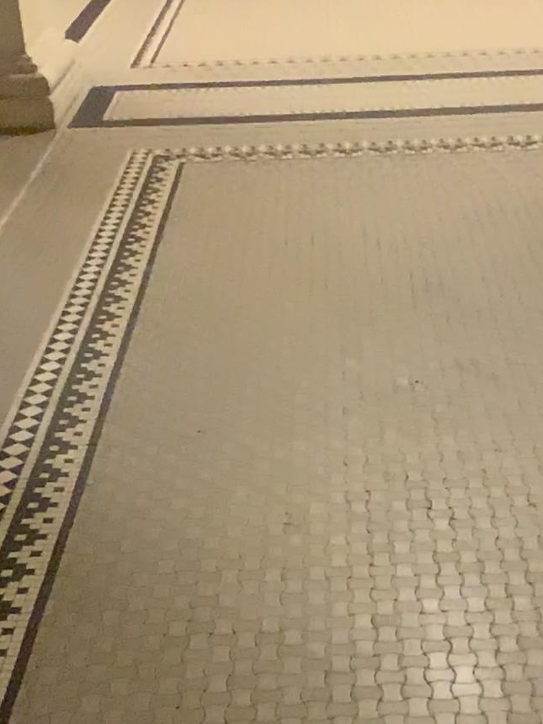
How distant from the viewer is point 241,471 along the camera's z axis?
2725 mm

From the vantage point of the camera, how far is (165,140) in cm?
509

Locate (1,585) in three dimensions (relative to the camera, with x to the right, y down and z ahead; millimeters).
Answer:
(-481, 397, 2388)

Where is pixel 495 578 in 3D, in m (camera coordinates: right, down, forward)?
(0.39, 0.38, 2.30)

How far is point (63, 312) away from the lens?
357cm

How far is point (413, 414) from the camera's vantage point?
2.91 meters

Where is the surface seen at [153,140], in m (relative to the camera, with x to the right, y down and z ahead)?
(-0.43, -0.80, 5.10)

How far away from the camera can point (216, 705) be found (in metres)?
2.03

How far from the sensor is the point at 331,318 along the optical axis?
343cm

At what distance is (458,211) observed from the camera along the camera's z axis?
13.6 ft

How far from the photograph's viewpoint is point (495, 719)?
1.96 m

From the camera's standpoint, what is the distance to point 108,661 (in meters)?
2.16
